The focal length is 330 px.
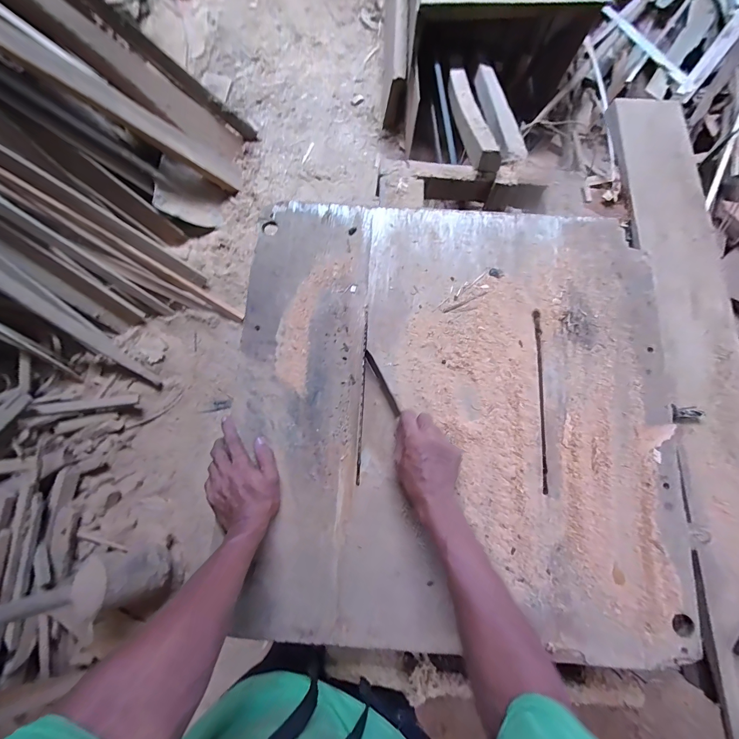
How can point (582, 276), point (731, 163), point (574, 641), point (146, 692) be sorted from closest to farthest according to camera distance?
point (146, 692) < point (574, 641) < point (582, 276) < point (731, 163)

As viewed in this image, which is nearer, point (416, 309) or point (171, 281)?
point (416, 309)

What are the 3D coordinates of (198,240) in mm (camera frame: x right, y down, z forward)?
(-721, -544, 1376)

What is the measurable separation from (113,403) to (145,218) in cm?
71.4

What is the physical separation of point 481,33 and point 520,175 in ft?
2.810

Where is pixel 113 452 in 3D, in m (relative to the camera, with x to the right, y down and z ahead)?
(-0.887, 0.286, 1.130)

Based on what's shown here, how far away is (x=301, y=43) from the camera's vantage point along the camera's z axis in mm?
1589

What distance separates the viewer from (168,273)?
127.8 cm

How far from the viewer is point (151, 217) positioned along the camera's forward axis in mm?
1267

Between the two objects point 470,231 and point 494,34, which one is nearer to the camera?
point 470,231

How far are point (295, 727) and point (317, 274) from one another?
663mm

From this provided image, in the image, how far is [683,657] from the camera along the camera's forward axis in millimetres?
485

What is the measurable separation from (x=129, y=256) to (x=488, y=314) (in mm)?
1329

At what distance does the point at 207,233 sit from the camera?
1.396m

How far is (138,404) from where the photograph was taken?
120.7cm

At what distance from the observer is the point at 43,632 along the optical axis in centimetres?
95.6

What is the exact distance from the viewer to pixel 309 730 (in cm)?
42.7

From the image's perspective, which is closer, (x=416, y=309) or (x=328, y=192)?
(x=416, y=309)

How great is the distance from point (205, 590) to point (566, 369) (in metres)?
0.618

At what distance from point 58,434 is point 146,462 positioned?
0.279 meters

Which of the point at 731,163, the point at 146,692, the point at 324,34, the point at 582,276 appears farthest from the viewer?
the point at 324,34

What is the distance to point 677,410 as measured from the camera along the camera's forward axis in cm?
63.6

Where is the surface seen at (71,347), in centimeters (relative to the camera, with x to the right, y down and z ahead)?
(-108.4, -8.1, 118.8)
